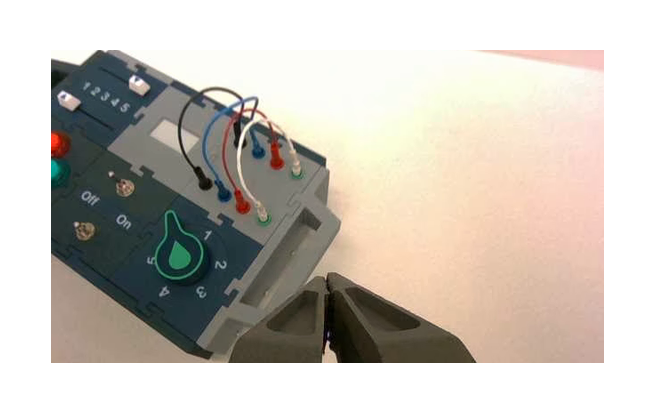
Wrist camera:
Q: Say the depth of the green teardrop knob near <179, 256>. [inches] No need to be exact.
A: roughly 12 inches
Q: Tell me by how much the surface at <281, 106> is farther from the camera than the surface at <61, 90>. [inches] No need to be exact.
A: roughly 4 inches
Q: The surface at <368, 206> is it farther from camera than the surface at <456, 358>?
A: yes
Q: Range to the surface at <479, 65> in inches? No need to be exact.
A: roughly 22 inches
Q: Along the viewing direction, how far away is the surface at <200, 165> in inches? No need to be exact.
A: roughly 15 inches
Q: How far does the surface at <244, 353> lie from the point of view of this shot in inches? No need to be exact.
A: roughly 3 inches
